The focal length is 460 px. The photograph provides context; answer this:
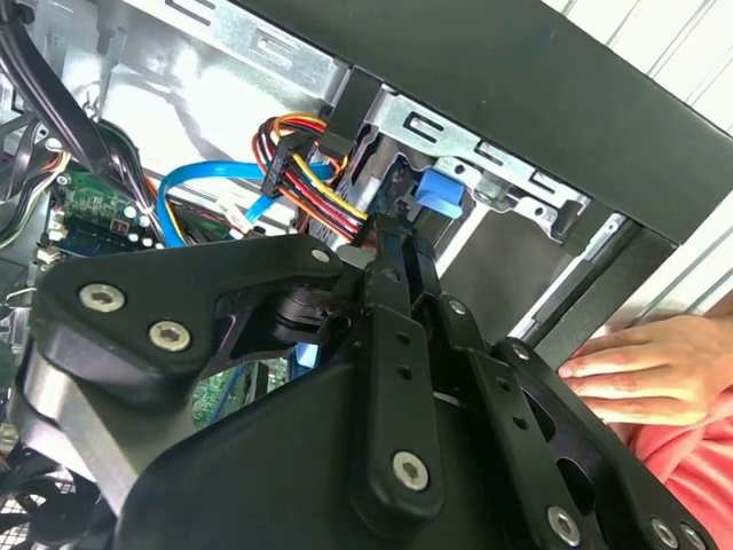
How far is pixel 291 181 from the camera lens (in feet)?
0.53

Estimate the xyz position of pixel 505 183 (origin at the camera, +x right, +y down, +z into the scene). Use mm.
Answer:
(49, -31, 159)

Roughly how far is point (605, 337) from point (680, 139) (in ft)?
1.03

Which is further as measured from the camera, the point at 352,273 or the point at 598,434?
the point at 352,273

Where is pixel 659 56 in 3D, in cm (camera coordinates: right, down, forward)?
(19.3, -14.2, 29.5)

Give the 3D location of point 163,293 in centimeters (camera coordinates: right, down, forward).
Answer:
(-3.4, 0.4, 7.7)

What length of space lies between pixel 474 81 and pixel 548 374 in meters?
0.08

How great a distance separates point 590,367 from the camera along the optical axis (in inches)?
15.73

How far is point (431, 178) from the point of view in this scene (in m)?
0.16

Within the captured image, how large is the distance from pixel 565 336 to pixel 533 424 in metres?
0.11

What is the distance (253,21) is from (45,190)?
0.24m

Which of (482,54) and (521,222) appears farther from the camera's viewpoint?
(521,222)

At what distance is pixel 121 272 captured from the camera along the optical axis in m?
0.08

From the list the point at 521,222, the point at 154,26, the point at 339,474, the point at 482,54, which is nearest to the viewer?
the point at 339,474

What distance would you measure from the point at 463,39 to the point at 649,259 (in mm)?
105

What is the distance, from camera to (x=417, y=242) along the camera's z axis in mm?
152

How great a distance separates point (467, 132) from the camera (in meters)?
0.14

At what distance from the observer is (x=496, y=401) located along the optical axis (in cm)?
8.6

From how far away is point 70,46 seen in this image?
0.683ft

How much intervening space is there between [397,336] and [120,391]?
50 mm

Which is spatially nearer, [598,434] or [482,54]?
[598,434]

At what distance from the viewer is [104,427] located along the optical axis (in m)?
0.06

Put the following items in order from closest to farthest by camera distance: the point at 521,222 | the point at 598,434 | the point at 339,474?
1. the point at 339,474
2. the point at 598,434
3. the point at 521,222
